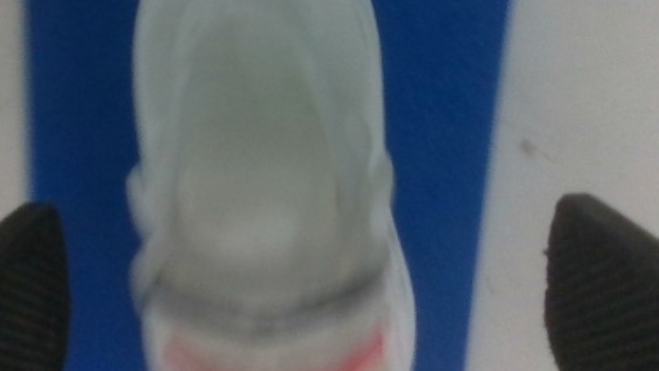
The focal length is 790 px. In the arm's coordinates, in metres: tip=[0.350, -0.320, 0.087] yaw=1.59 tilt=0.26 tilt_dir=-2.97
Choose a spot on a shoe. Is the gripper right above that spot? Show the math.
Shoe: pixel (262, 152)
Where the gripper would land: (311, 183)
Offset right in the image ≈ -0.010 m
Offset up in the image ≈ 0.007 m
Image right, in the arm's axes = (cos(yaw), sin(yaw)) = (cos(1.59), sin(1.59)) = (-0.019, 1.000)
Image up, in the arm's axes = (-sin(yaw), cos(yaw)) = (-1.000, -0.019)
Move = offset right × image right + offset up × image up = -0.010 × (-0.019, 1.000) + 0.007 × (-1.000, -0.019) = (-0.007, -0.010) m
New position = tip + move = (0.350, -0.320) + (-0.007, -0.010) = (0.343, -0.330) m
Distance to move = √((-0.007)² + (-0.010)²) = 0.012 m
Lined up (within 0.02 m)? 0.012 < 0.02, so yes
